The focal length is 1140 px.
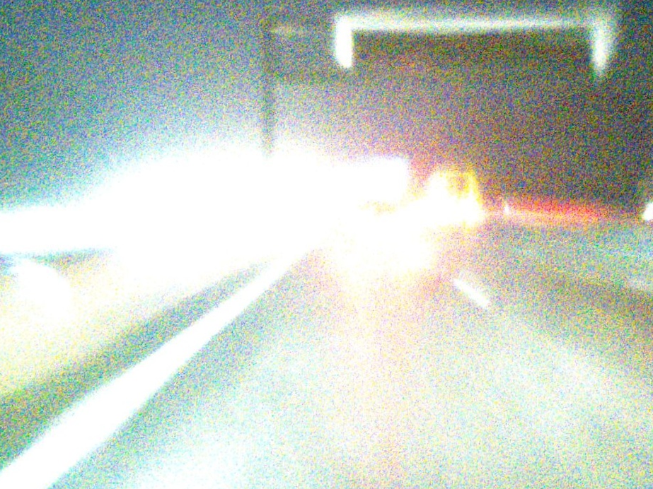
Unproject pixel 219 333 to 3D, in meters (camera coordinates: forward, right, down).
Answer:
(13.59, -1.25, 0.99)

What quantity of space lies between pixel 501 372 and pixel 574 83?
150 ft

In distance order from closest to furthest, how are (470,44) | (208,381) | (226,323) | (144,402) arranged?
(144,402) → (208,381) → (226,323) → (470,44)

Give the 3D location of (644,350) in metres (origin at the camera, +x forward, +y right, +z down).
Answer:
(11.90, 3.34, 1.06)

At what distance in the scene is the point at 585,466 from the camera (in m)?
6.74

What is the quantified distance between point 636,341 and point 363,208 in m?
18.0

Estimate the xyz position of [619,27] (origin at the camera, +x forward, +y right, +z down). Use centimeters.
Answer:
(5331, 1392, -983)

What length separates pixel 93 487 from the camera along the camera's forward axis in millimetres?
6262

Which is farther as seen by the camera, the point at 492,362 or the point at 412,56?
the point at 412,56

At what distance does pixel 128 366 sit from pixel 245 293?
8150 millimetres

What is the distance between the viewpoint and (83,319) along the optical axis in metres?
12.1

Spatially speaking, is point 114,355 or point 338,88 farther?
point 338,88

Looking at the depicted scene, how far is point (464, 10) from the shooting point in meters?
53.6

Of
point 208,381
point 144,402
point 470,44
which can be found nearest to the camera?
point 144,402

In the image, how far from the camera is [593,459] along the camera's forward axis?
22.2ft

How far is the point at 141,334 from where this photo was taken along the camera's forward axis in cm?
1314

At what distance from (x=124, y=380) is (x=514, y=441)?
3.60 metres

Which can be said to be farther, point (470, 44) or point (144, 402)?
point (470, 44)

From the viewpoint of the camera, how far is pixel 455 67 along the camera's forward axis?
5398cm

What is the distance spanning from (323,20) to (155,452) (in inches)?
1897

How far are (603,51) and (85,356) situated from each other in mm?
46018

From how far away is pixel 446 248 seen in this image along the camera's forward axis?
30.3 meters

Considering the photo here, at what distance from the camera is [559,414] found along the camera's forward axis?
8144mm
